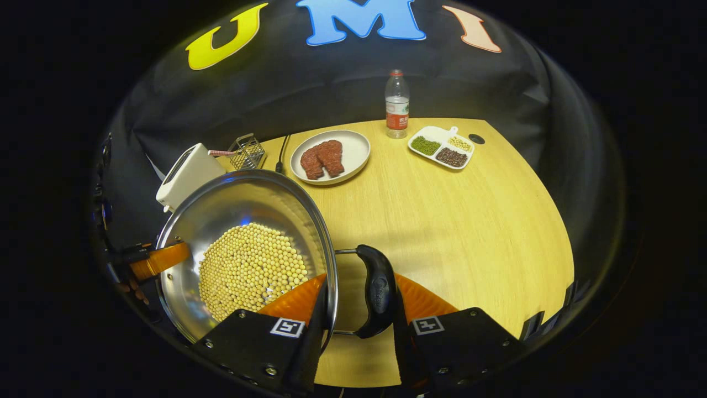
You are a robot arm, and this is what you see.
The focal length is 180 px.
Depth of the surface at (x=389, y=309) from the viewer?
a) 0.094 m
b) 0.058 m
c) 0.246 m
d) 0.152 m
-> a
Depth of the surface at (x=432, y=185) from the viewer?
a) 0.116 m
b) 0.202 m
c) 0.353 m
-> c
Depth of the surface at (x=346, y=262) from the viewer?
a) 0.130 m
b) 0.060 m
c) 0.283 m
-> c
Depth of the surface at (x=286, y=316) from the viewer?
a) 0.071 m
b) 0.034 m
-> a
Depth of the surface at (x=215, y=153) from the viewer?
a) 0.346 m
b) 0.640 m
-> a
